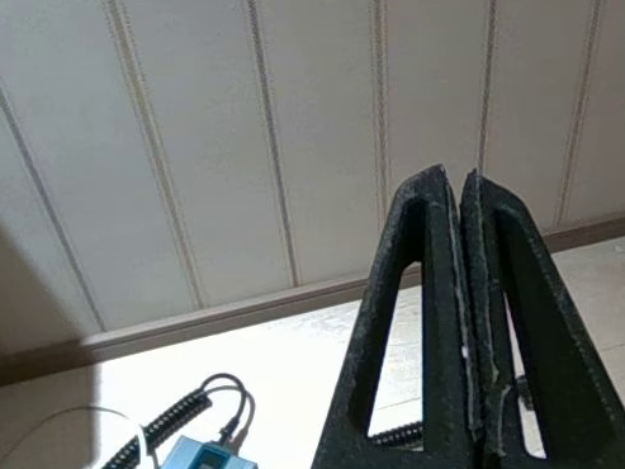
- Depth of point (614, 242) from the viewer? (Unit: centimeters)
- About 98.6cm.
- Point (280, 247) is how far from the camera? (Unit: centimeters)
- It's 94.3cm away.
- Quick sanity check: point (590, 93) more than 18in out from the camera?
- Yes.
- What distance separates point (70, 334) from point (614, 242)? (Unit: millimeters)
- 668mm or so.
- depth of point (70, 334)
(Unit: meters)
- The depth is 0.975m.
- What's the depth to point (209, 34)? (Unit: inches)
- Looks like 29.0in.
